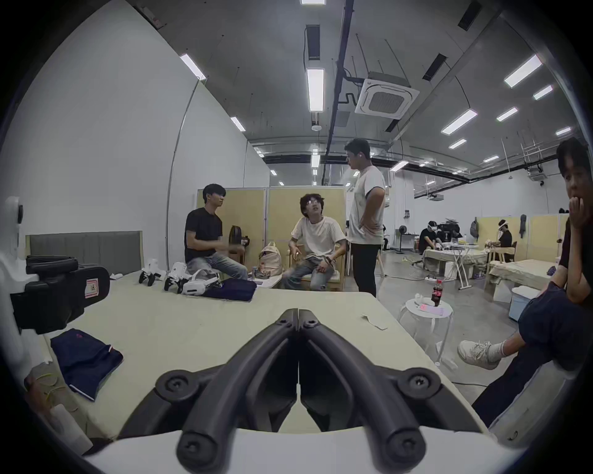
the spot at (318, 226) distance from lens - 1.73 m
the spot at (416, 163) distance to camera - 5.90 m
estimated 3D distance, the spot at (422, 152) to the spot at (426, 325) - 8.09 m
